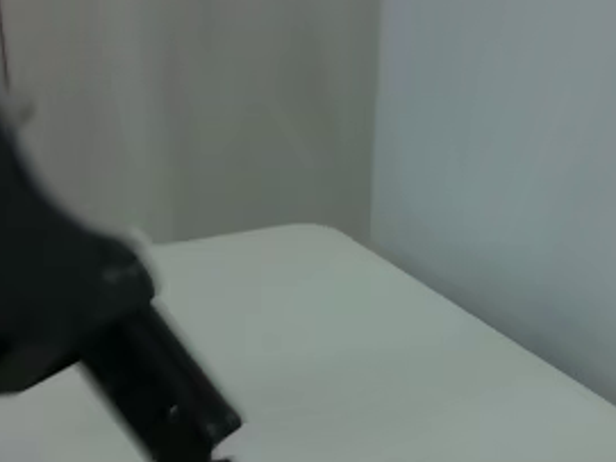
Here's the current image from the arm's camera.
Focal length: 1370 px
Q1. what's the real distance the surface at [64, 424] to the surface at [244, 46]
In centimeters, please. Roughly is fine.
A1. 62

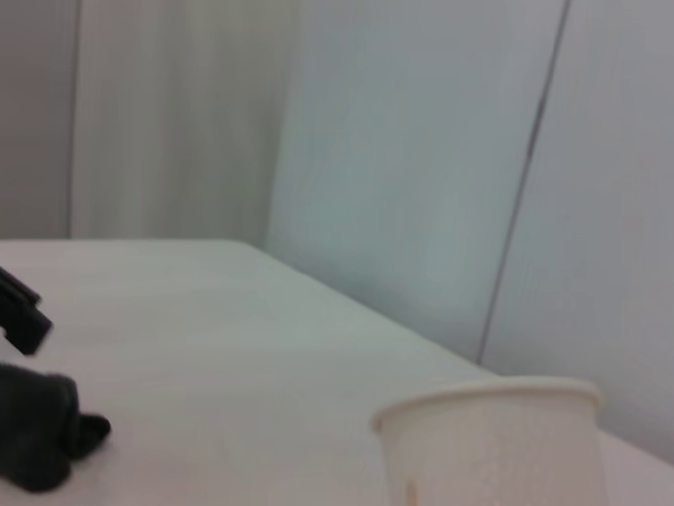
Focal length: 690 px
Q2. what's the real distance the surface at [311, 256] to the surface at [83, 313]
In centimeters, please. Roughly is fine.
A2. 30

